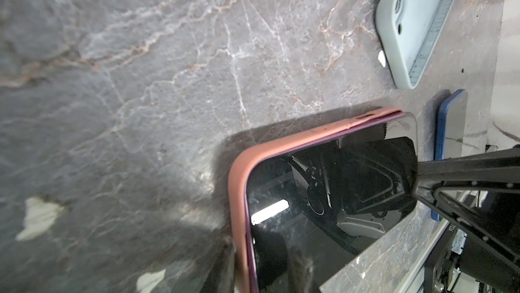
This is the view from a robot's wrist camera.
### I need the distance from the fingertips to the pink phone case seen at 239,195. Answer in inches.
Distance from the fingertips to the pink phone case seen at 239,195: 1.2 inches.

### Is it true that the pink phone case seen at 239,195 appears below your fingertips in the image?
No.

